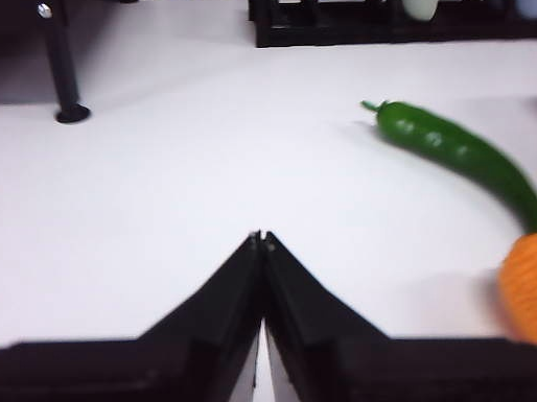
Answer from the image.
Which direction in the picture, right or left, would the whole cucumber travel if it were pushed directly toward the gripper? left
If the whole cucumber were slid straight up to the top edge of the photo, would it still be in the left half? no
